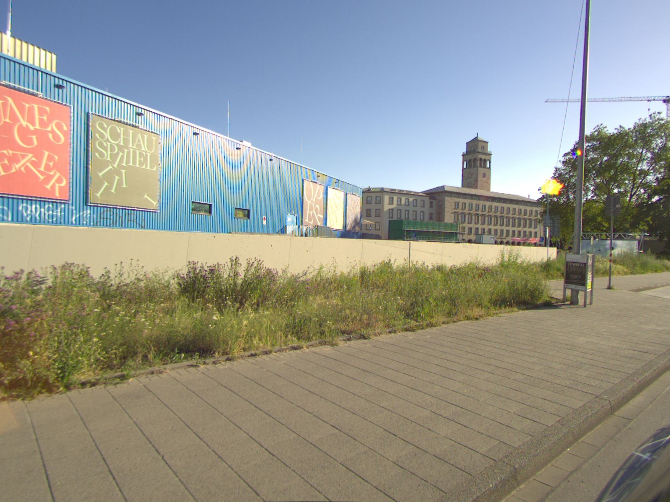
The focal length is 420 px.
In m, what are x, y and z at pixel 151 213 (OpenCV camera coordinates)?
(-10.56, -2.06, 23.27)

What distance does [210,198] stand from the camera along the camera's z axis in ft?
90.8

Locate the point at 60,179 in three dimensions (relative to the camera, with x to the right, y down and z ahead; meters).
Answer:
(-12.67, -3.18, 18.40)

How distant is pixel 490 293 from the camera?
31.1 feet

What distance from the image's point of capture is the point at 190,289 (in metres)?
6.81

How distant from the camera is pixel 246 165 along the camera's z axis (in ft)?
102

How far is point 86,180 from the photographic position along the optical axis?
19.6 meters

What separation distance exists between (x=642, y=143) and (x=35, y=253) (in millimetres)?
85225

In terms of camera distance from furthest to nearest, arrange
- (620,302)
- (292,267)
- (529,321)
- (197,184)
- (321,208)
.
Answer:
1. (321,208)
2. (197,184)
3. (620,302)
4. (292,267)
5. (529,321)

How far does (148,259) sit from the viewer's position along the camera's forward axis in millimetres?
7883

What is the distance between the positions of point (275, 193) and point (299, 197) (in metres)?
4.21

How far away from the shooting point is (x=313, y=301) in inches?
305

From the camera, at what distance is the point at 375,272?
11.3 metres

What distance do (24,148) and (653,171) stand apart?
276 feet

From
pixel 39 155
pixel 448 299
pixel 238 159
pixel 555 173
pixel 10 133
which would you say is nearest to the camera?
pixel 448 299

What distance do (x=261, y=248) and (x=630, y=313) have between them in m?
8.35

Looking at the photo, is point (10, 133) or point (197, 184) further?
point (197, 184)

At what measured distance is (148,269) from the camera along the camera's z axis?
7.88 meters

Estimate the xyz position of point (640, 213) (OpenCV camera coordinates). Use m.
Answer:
(44.71, -5.28, 63.64)

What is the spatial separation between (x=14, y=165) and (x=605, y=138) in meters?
81.4

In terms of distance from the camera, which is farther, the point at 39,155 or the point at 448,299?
the point at 39,155

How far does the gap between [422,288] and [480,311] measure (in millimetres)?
1183
